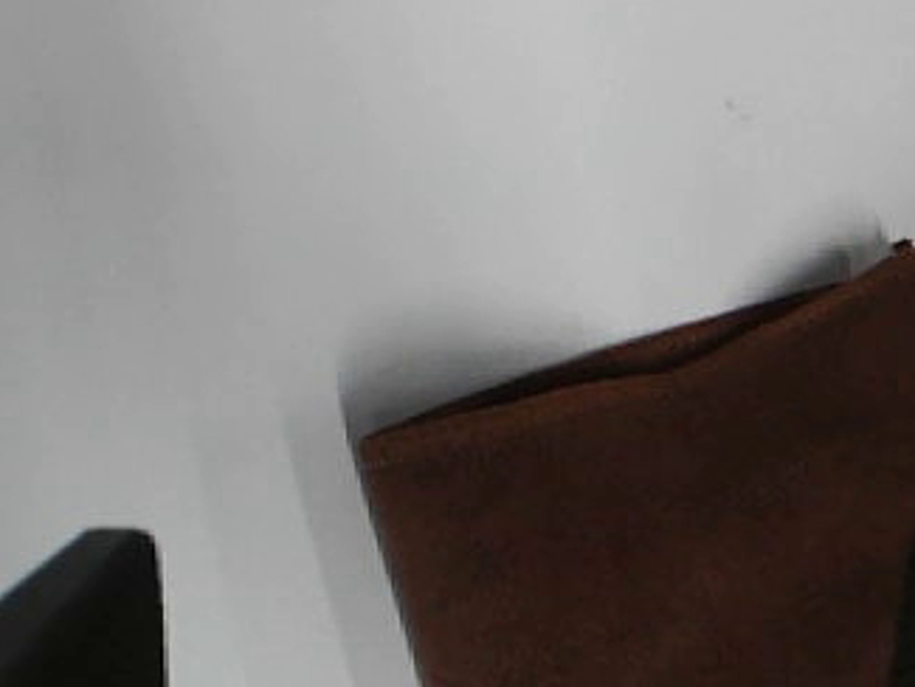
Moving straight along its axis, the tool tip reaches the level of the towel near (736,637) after 0.152 m.
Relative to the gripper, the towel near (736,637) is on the right.
